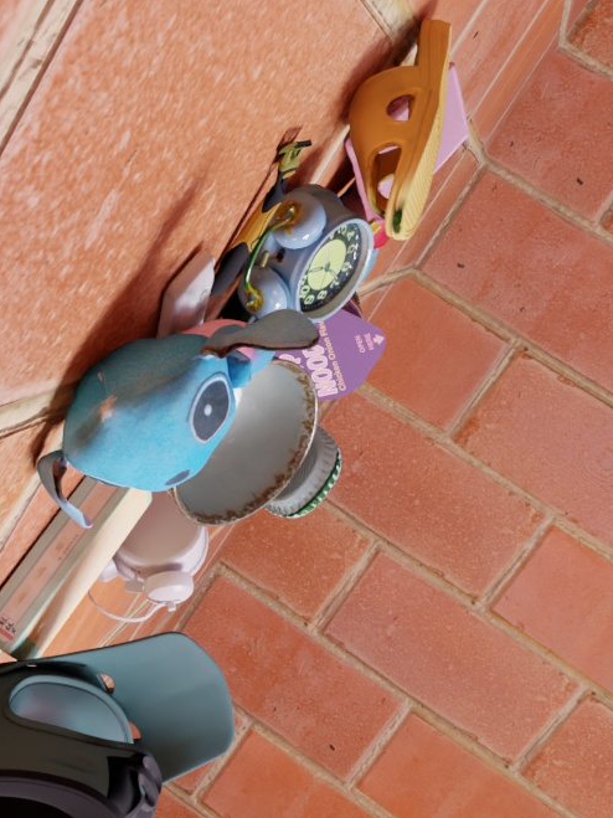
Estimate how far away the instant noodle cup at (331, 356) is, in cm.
130.0
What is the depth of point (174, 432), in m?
0.735
